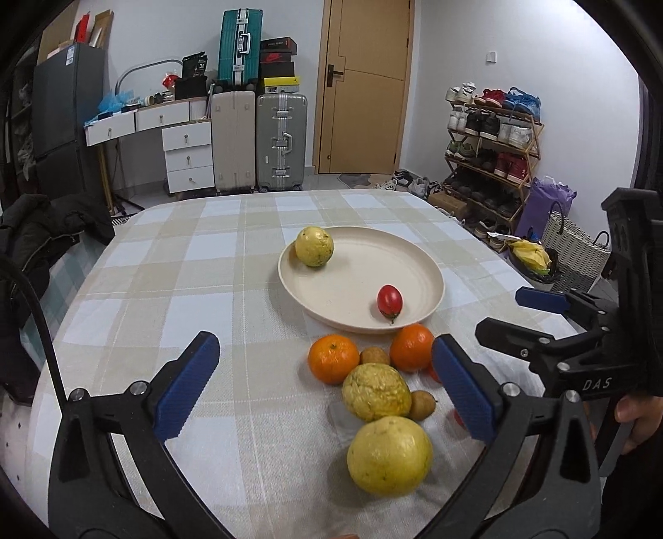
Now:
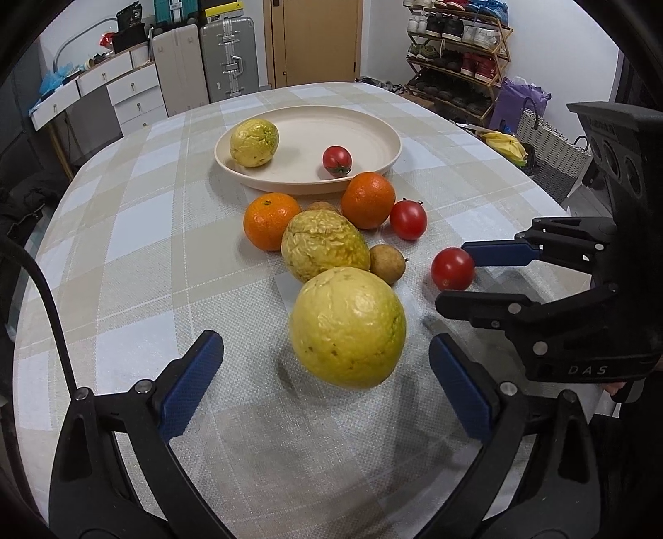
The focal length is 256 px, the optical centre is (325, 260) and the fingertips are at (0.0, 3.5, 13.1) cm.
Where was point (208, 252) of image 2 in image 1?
[269, 371]
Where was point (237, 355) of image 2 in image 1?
[293, 464]
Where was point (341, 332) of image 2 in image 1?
[391, 467]
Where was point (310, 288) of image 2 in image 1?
[371, 434]
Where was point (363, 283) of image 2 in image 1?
[410, 434]
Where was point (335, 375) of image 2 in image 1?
[380, 491]
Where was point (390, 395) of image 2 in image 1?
[418, 497]
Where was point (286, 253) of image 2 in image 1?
[348, 396]
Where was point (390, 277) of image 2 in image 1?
[422, 416]
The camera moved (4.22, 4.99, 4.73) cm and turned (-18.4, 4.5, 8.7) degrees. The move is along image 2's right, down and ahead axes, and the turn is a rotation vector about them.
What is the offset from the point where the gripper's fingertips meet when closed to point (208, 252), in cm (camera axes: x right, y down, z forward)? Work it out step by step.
Match in image 1: (269, 371)
Lens distortion: too large to triangulate
Depth by eye ≈ 22.0 cm
Right of the camera ≈ -10.8 cm
Down from the camera ≈ -0.7 cm
From the fingertips = (right, down, depth) - fingertips = (-10.8, -0.7, 22.0) - (0.0, 3.5, 13.1) = (-10.8, -4.2, 8.9) cm
If I closed now, would that point be between the fingertips? no
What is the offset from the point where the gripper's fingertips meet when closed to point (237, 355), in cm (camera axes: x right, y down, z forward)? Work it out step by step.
Match in image 1: (293, 464)
Lens distortion: too large to triangulate
Depth by eye ≈ 16.3 cm
Right of the camera ≈ -6.2 cm
Down from the camera ≈ 6.7 cm
From the fingertips = (right, down, depth) - fingertips = (-6.2, 6.7, 16.3) - (0.0, 3.5, 13.1) = (-6.2, 3.2, 3.2) cm
If I closed now, would that point be between the fingertips? no
